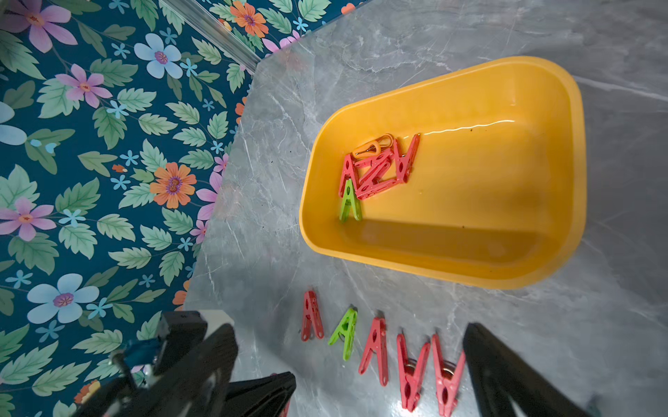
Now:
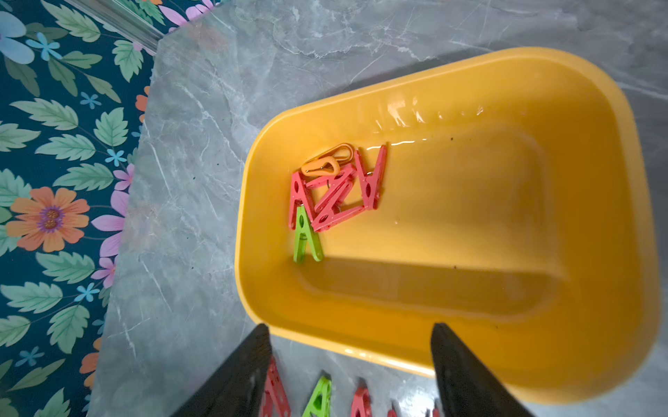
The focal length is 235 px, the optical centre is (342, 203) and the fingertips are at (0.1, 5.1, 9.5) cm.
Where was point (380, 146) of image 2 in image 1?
[413, 135]
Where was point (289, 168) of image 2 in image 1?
[343, 152]
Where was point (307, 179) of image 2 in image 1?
[356, 160]
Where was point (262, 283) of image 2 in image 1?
[318, 230]
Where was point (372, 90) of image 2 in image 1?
[407, 89]
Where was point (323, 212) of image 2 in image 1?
[365, 183]
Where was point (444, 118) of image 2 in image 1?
[465, 113]
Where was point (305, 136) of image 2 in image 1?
[358, 128]
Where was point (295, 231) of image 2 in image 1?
[343, 198]
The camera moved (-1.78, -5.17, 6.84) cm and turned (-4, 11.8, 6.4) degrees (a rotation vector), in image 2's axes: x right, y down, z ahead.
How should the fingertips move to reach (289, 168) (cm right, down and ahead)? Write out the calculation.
Match in image 1: (343, 152)
Lens distortion: small
Corrected for the turn = (343, 152) rotated by (4, -11.8, -6.4) degrees = (287, 136)
Disparity in y = 136 − 168 = -32 px
Pixels from centre = 136 − 203 = -67 px
Depth = (focal length × move down − pixels from centre × move ahead) / disparity = (235 × (-5.17) − (-67) × 6.84) / (-32) = (-1214.95 − (-458.28)) / (-32) = -756.67 / (-32) = 23.6 cm
Right of the camera ≈ -5.4 cm
Down from the camera ≈ -3.3 cm
Offset = (right, down, depth) − fingertips = (-5.4, -3.3, 23.6) − (0.1, 5.1, 9.5) = (-5.5, -8.4, 14.1) cm
Is that point where the fingertips would close? no
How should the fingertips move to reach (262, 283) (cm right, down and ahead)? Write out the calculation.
Match in image 1: (318, 230)
Lens distortion: small
Corrected for the turn = (318, 230) rotated by (4, -11.8, -6.4) degrees = (270, 220)
Disparity in y = 220 − 283 = -63 px
Pixels from centre = 220 − 203 = 17 px
Depth = (focal length × move down − pixels from centre × move ahead) / disparity = (235 × (-5.17) − 17 × 6.84) / (-63) = (-1214.95 − 116.28) / (-63) = -1331.23 / (-63) = 21.1 cm
Right of the camera ≈ -7.3 cm
Down from the camera ≈ 6.7 cm
Offset = (right, down, depth) − fingertips = (-7.3, 6.7, 21.1) − (0.1, 5.1, 9.5) = (-7.4, 1.6, 11.6) cm
Is that point where the fingertips would close? no
